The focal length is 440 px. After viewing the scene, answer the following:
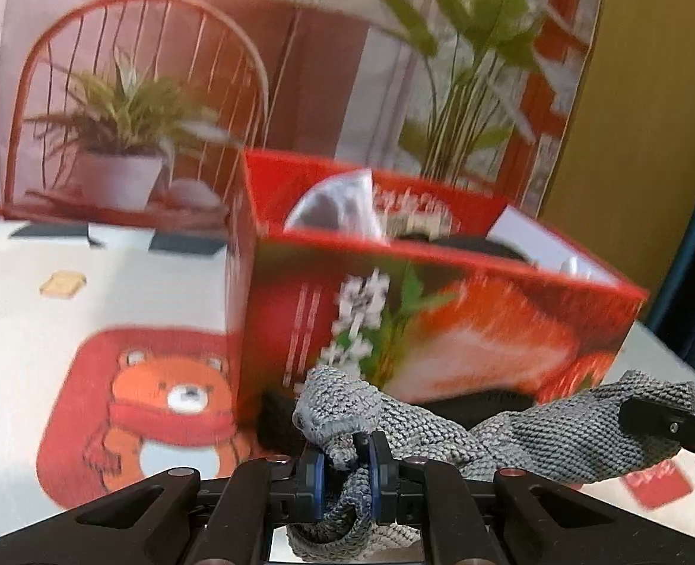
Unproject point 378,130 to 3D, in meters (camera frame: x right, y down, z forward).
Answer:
(0.046, -0.228, 0.637)

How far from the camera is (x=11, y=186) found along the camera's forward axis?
539 millimetres

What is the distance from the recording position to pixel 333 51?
1.867 ft

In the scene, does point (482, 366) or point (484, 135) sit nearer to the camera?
point (482, 366)

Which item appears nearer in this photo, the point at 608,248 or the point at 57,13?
the point at 57,13

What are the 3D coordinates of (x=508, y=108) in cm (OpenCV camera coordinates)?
(25.7, -28.7, 64.7)

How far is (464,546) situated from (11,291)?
41.3cm

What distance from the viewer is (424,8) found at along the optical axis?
556mm

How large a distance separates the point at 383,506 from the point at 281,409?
14.9 cm

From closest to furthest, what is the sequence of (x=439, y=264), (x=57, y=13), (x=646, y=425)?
(x=646, y=425)
(x=439, y=264)
(x=57, y=13)

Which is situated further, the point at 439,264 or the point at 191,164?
the point at 191,164

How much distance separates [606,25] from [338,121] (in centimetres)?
51.8

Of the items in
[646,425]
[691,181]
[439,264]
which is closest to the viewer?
[646,425]

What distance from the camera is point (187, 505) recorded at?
7.8 cm

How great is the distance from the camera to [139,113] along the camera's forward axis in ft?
1.801

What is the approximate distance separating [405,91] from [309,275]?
1.636 ft

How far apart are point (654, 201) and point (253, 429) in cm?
75.4

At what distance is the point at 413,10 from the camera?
55.7 centimetres

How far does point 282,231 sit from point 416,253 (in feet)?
0.226

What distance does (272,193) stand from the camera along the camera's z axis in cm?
40.7

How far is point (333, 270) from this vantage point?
8.63 inches

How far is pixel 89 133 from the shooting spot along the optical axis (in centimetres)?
54.1

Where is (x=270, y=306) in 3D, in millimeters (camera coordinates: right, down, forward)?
(-38, 12, 221)
